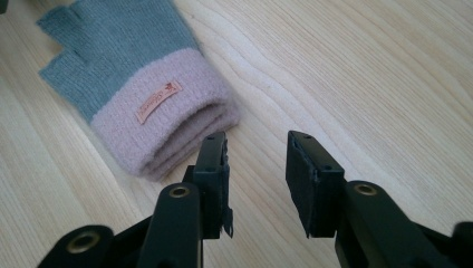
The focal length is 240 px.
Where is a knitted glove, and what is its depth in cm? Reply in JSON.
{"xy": [162, 109], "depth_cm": 13.9}
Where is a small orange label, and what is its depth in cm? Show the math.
Pixel: (171, 87)
Edge pixels: (137, 117), (176, 83)
Size in pixels = √((176 - 137)² + (117 - 83)²) = 52 px
True size ≈ 3.1 cm
Distance from the camera = focal length × true size / size in pixels = 240 × 3.1 / 52 = 14.3 cm
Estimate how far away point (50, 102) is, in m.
0.19
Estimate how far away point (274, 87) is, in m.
0.19
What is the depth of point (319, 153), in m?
0.08
